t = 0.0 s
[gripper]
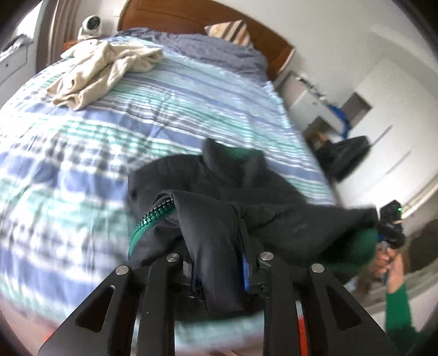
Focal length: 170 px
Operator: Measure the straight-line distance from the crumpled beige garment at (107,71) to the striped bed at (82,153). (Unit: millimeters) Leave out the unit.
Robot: 341
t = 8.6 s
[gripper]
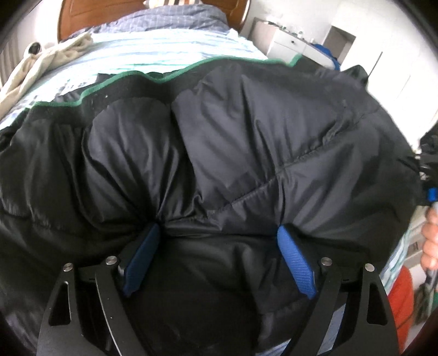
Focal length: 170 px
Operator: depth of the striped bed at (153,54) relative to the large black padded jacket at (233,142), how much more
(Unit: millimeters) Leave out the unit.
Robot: 265
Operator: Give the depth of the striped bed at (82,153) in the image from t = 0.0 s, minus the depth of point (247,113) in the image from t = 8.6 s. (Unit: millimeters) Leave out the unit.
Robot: 152
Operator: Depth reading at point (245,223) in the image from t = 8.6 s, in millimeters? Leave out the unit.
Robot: 93
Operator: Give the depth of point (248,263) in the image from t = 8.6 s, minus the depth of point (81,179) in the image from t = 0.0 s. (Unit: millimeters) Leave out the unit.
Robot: -141
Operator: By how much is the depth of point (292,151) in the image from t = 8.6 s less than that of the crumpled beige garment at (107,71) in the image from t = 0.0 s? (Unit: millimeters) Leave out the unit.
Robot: 279
